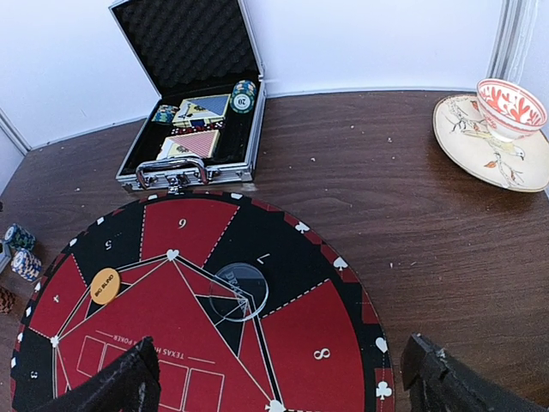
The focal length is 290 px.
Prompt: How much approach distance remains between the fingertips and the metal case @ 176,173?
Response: Along the gripper's pointing direction, the metal case @ 176,173 lies ahead of the fingertips by 288 millimetres.

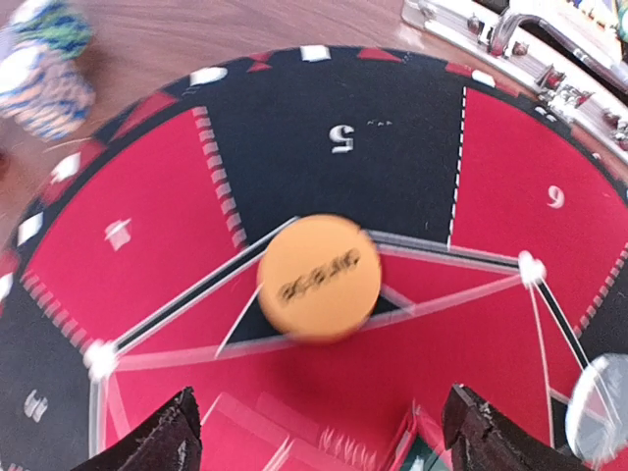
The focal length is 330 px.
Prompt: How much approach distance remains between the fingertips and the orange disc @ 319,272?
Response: Along the gripper's pointing direction, the orange disc @ 319,272 lies ahead of the fingertips by 52 millimetres.

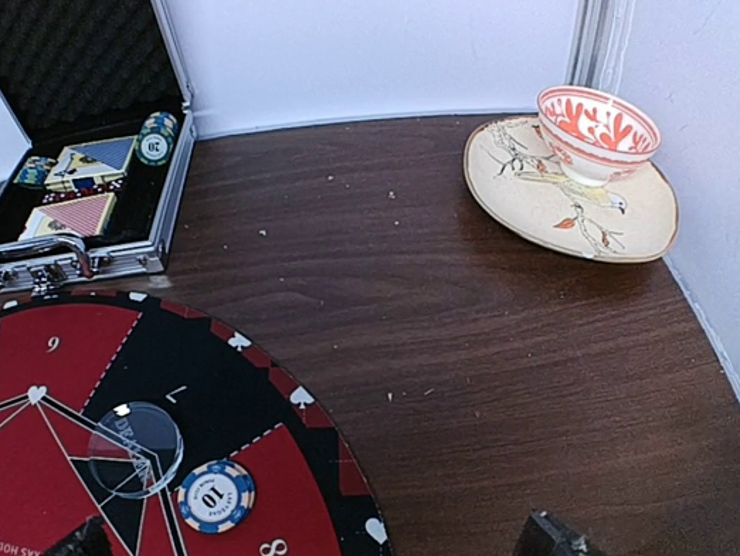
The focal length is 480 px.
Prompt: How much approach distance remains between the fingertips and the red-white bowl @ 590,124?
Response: Along the gripper's pointing direction, the red-white bowl @ 590,124 lies ahead of the fingertips by 353 millimetres.

